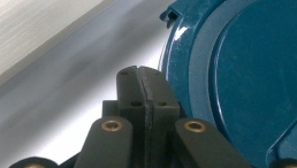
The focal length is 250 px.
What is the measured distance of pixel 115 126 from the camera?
0.079m

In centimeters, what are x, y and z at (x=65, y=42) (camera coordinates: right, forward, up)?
(-5.9, 17.2, 3.0)

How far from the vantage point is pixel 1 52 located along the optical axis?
156 millimetres

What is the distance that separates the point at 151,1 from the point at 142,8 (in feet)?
0.034

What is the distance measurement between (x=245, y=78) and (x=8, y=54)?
0.141m

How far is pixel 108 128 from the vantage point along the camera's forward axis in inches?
3.06

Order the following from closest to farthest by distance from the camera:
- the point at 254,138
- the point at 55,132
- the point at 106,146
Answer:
the point at 106,146, the point at 254,138, the point at 55,132

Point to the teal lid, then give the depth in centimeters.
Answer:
(268, 60), 11.6 centimeters

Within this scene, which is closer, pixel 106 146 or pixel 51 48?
pixel 106 146

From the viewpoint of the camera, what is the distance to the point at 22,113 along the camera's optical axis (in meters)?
0.147

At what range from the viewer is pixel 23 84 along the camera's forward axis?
0.154 m

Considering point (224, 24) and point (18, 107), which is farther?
point (18, 107)

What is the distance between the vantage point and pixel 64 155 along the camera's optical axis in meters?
0.142

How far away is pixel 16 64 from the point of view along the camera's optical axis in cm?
15.6

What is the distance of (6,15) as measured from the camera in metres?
0.166

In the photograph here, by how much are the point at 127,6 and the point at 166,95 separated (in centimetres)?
12.0

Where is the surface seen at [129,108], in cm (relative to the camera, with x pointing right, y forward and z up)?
(-0.7, 8.5, -0.8)

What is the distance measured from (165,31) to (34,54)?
0.095 meters
